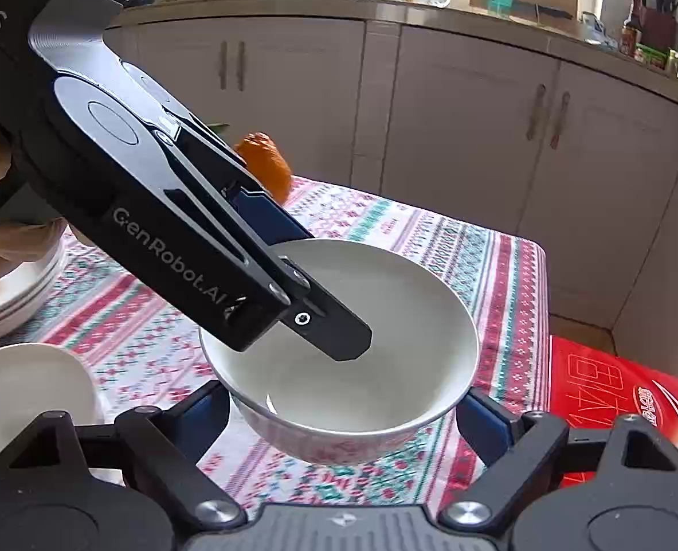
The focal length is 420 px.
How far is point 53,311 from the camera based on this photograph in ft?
1.033

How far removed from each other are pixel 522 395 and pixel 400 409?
0.171m

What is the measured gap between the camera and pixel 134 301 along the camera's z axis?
339mm

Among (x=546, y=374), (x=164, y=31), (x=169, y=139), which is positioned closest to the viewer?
(x=169, y=139)

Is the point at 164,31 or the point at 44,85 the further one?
the point at 164,31

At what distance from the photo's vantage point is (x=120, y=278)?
14.21 inches

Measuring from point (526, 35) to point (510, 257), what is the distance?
0.635 meters

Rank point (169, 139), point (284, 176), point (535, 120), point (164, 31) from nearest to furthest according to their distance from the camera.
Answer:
point (169, 139) → point (284, 176) → point (535, 120) → point (164, 31)

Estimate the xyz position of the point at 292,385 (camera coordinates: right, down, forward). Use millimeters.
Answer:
(-19, 44, 168)

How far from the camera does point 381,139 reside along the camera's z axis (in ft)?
3.446

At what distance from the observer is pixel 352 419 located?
0.538 feet

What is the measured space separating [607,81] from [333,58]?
666 millimetres

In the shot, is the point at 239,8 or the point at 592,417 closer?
the point at 592,417

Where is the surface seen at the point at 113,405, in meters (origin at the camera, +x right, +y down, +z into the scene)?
(-0.151, 0.085, 0.248)

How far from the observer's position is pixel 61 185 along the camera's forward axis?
0.250ft

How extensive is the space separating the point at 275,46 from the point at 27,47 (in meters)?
1.077

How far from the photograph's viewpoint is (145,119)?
0.382 ft

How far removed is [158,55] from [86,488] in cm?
137.6

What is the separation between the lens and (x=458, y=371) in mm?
146

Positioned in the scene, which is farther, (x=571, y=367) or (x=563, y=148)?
(x=563, y=148)

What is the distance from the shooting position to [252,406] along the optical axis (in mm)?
115

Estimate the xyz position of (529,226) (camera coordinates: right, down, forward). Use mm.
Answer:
(491, -128, 1022)

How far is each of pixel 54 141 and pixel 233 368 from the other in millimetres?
94
